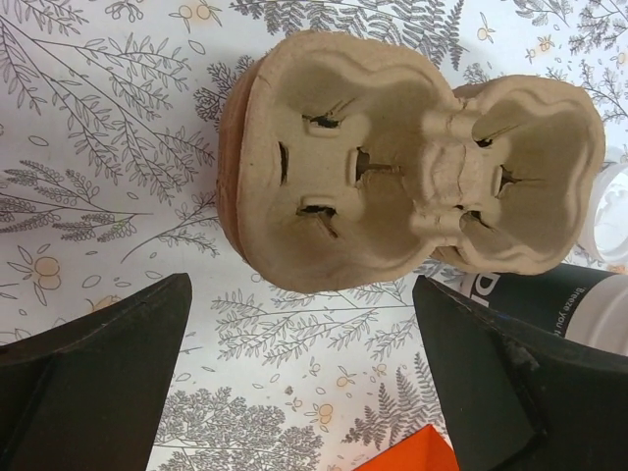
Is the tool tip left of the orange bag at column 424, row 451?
Yes.
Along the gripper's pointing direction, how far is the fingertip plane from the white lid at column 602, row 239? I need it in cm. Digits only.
14.4
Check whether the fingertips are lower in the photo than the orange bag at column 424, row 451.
No.
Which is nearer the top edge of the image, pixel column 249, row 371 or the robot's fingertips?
The robot's fingertips.
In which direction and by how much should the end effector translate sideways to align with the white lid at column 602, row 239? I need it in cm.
right 27.5
